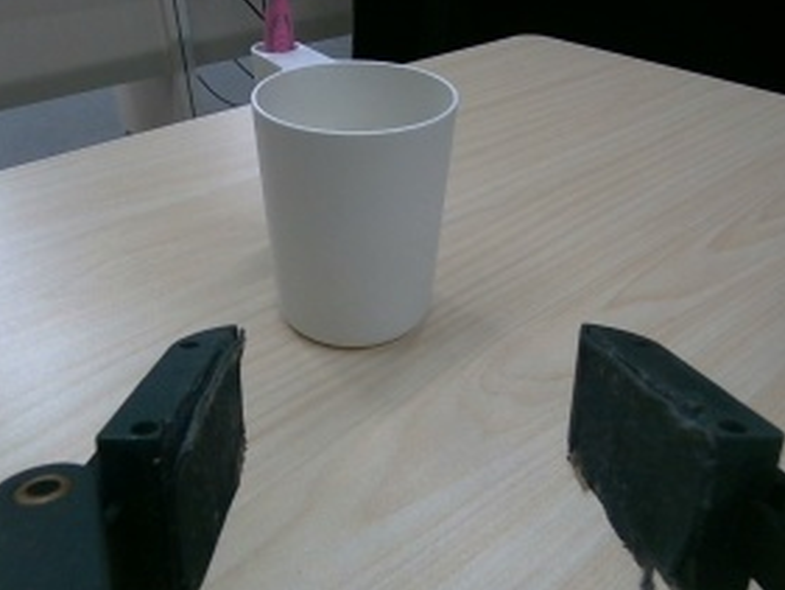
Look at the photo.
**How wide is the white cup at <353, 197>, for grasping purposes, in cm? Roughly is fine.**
7

